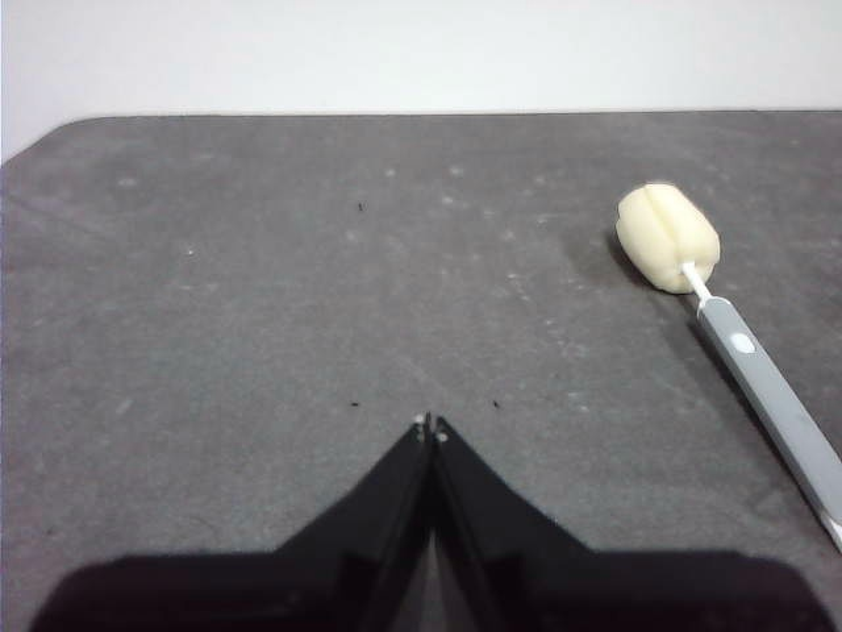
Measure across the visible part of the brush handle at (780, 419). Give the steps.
True size ~ 2.0 cm
Endpoints: (767, 428), (803, 406)
Size in the image = sqrt((803 - 767)**2 + (428 - 406)**2) = 42 px
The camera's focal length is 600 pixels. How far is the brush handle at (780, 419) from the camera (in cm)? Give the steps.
Distance from the camera = focal length * true size / size in the image = 600 * 2.0 / 42 = 28.6 cm
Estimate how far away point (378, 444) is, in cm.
28.4
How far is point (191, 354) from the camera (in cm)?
33.9
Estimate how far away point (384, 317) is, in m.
0.372
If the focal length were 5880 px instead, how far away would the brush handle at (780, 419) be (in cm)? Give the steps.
Distance from the camera = focal length * true size / size in the image = 5880 * 2.0 / 42 = 280.0 cm
